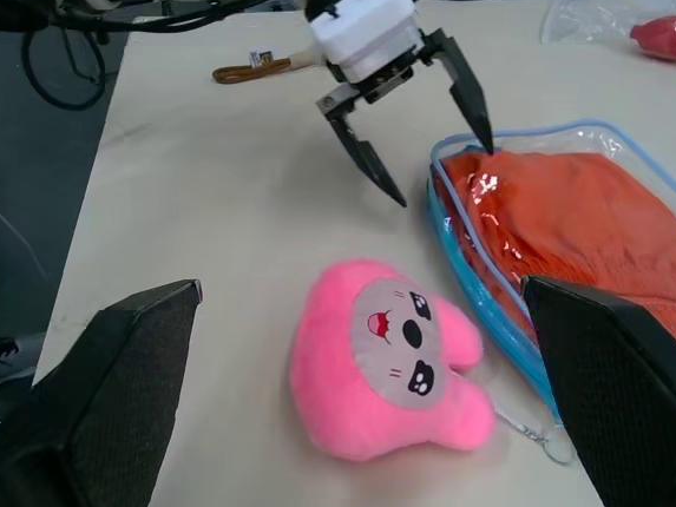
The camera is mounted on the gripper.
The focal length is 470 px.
Question: Let me know the depth of the point at x=467, y=119. Answer in centimeters. Leave out the unit.
Answer: 29.7

Question: What depth does the camera see the point at x=619, y=203 at (centimeters)? Leave out the unit.
Answer: 32.2

Question: Could you check if the point at x=510, y=328 is closer to the camera than 47 cm?
Answer: Yes

Question: The point at x=315, y=383: less than 40 cm from camera?
Answer: Yes

Question: Which one is closer to the lens, the point at x=596, y=408 or the point at x=535, y=186, in this image?
Answer: point at x=596, y=408

Question: Distance of the point at x=153, y=473 from camera < 5 cm?
Answer: No

Question: how far between the point at x=535, y=186 and the point at x=619, y=203
Answer in centimeters. Leave out the unit.
Answer: 6.1

